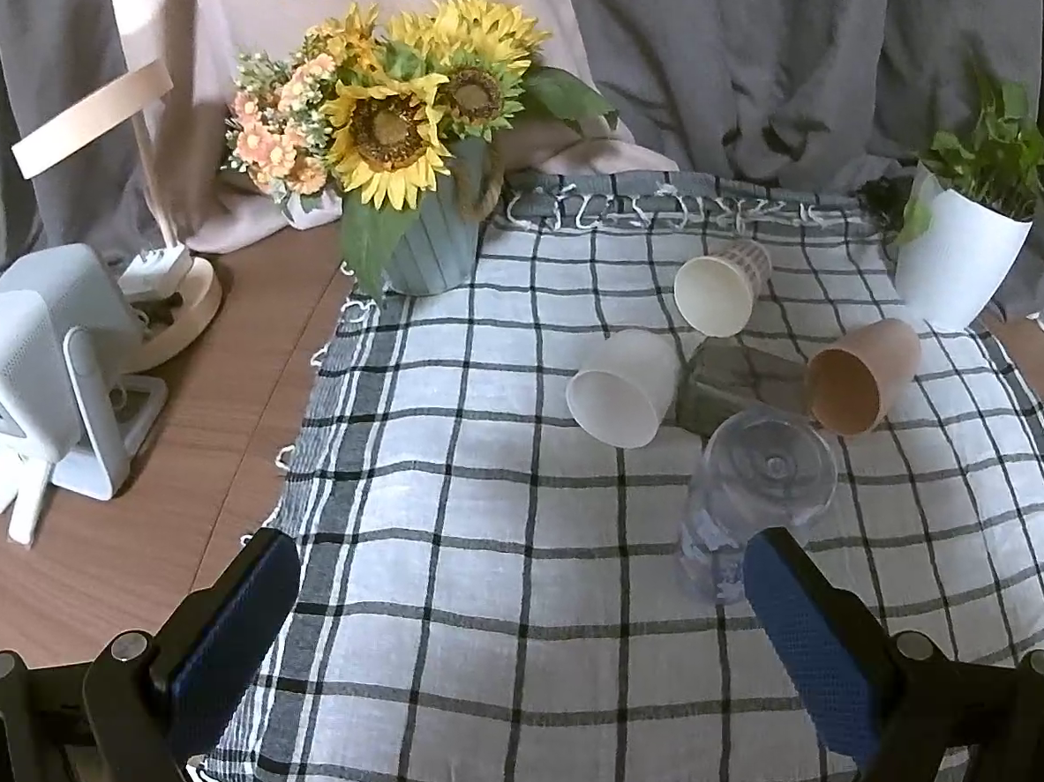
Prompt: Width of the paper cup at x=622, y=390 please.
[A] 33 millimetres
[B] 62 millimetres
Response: B

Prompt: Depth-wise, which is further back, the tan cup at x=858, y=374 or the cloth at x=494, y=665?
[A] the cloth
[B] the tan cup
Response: B

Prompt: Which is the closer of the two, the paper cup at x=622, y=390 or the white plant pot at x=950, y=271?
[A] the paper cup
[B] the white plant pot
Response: A

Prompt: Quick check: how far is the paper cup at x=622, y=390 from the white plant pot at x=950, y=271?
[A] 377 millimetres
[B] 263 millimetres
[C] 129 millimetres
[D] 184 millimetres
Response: A

